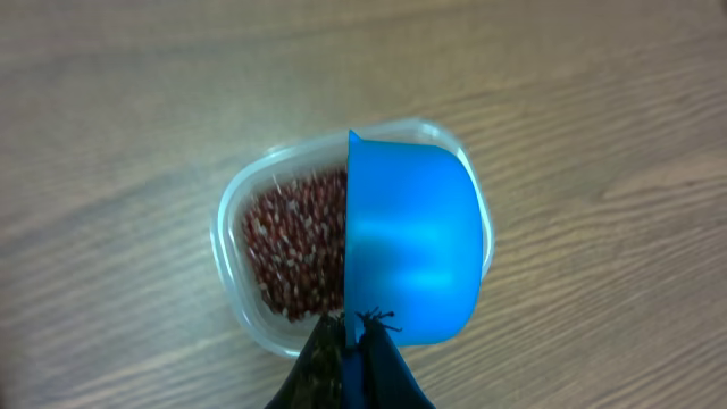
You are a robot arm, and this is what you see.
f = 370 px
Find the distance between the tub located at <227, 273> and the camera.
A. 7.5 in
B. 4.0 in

A

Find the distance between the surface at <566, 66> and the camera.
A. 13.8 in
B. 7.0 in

A

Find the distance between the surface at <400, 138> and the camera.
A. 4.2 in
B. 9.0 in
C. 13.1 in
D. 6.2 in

B

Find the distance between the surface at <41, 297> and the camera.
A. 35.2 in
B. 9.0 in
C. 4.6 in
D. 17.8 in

B

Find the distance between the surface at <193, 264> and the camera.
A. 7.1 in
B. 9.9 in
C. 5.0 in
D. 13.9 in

B

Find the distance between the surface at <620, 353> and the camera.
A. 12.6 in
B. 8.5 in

A

